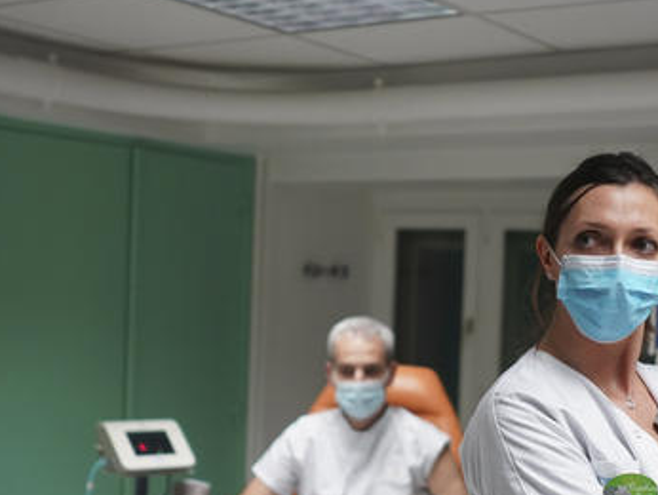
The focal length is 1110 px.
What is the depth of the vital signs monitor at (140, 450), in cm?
328.3
